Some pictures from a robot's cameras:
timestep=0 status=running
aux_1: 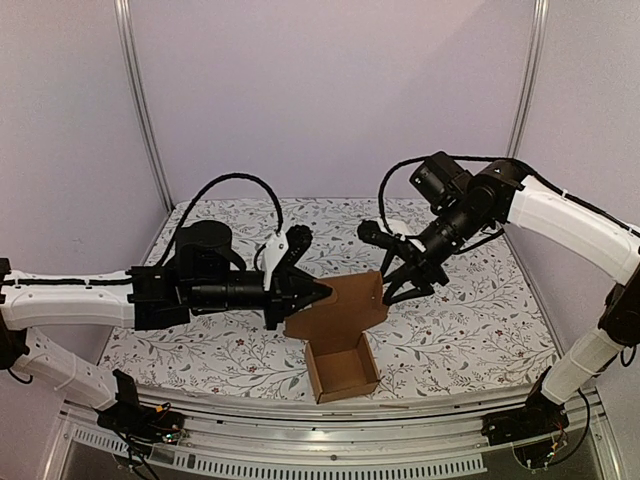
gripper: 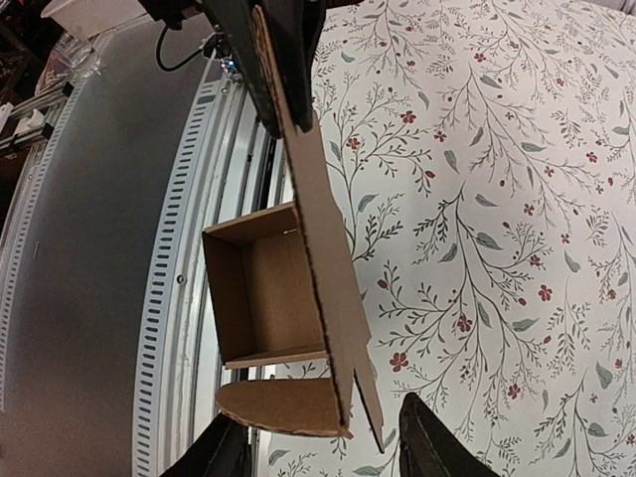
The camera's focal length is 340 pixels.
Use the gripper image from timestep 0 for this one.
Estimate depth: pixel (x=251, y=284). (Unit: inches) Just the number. 11.0
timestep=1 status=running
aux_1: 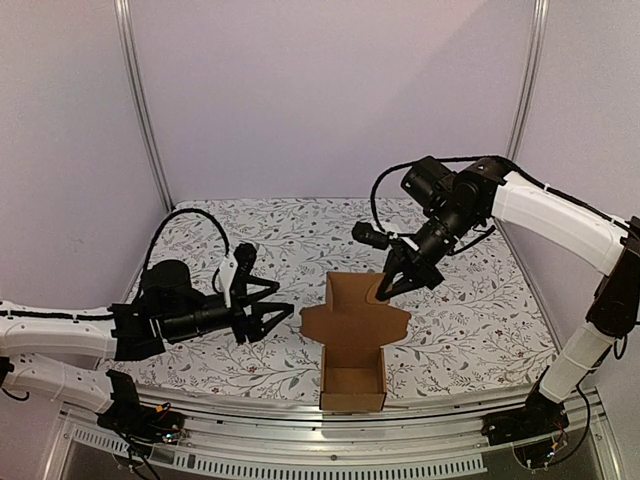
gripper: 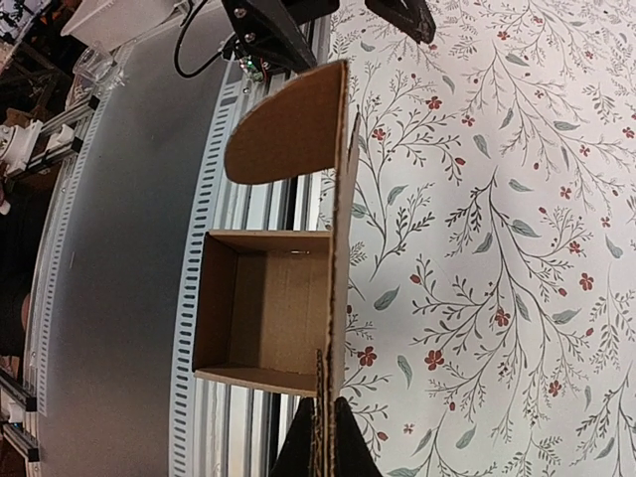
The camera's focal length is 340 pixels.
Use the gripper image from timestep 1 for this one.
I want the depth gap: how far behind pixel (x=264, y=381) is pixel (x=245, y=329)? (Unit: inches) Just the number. 2.1
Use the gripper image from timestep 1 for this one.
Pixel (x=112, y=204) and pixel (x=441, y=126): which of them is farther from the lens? pixel (x=112, y=204)
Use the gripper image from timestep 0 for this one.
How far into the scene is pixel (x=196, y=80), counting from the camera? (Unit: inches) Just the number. 18.7
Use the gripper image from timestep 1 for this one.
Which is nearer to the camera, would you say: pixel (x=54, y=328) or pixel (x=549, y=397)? pixel (x=549, y=397)
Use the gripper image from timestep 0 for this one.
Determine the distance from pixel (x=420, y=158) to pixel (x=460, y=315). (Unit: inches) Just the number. 7.0
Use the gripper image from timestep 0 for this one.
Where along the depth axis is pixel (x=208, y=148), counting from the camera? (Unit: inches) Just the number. 16.6
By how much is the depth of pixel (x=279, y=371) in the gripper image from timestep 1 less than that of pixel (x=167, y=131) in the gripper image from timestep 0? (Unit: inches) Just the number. 7.3
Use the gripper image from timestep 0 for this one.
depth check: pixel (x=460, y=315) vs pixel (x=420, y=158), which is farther pixel (x=420, y=158)
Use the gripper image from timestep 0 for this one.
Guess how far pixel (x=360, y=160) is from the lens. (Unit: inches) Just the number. 14.9
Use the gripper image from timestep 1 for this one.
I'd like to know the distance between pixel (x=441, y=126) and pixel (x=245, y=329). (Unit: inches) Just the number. 11.4
